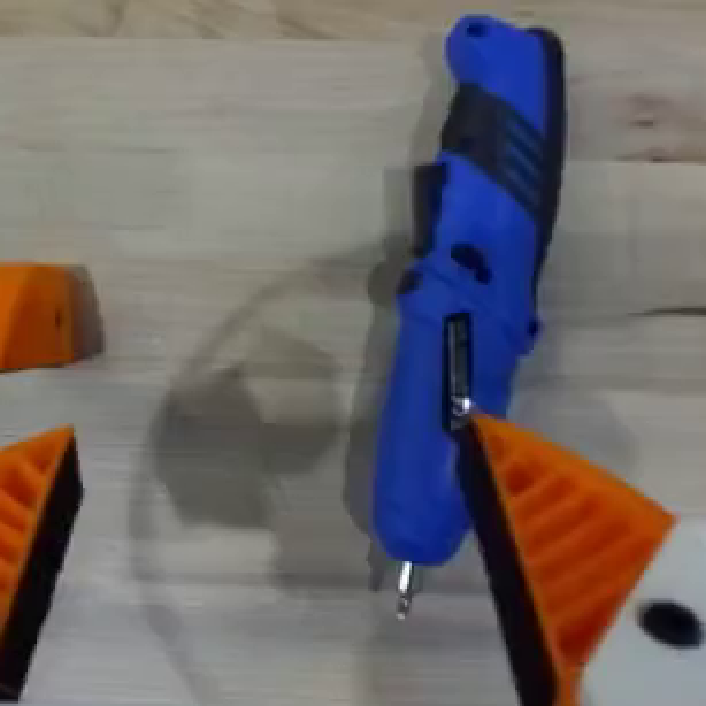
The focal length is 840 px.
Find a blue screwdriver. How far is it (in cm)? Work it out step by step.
Position in the image: (486, 192)
Endpoints: (398, 310), (536, 331)
Apparent size = √((536 - 398)² + (331 - 310)²) = 140 px
True size ≈ 5.3 cm
Depth = focal length × true size / apparent size = 840 × 5.3 / 140 = 31.8 cm
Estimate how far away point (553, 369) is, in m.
0.345
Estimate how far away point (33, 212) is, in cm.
35.3
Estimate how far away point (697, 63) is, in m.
0.331
